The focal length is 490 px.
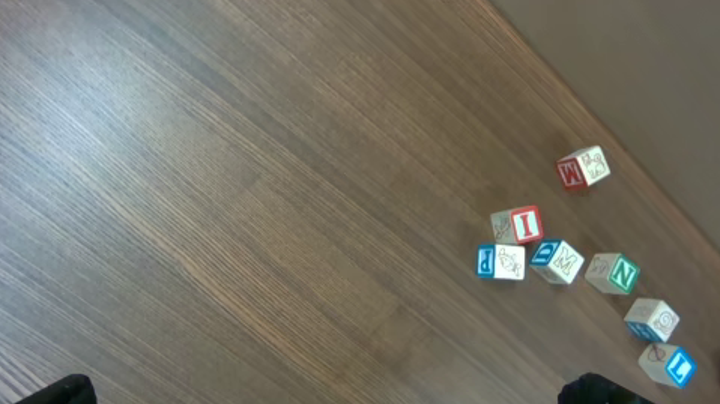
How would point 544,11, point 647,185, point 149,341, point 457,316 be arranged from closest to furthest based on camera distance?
point 149,341 → point 457,316 → point 544,11 → point 647,185

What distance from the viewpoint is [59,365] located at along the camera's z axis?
342mm

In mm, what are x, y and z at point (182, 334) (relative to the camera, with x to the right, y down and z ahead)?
(-139, 104, 371)

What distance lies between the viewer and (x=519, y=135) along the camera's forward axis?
1.613 ft

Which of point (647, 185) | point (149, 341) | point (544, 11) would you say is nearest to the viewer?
point (149, 341)

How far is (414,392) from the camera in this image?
42.4 centimetres

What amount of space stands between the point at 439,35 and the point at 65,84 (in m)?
0.329

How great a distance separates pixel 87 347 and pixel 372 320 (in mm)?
225

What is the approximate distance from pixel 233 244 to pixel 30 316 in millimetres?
156

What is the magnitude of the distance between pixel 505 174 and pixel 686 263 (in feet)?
0.786

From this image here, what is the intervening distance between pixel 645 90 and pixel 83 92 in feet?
1.617

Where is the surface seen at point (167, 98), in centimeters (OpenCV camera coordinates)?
(-15.6, -8.4, 39.2)

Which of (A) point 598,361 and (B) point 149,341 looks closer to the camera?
(B) point 149,341

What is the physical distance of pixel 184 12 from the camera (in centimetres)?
40.6

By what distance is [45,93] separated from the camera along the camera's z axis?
0.365 meters

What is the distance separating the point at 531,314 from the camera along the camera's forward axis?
47.0 centimetres

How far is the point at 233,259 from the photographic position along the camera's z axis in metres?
0.391

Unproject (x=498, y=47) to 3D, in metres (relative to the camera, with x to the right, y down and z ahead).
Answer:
(0.136, -0.153, 0.498)

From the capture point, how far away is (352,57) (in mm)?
447

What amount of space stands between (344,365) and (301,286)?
7.8cm

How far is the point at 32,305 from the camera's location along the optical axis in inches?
13.48

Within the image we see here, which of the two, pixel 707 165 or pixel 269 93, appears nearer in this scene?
pixel 269 93
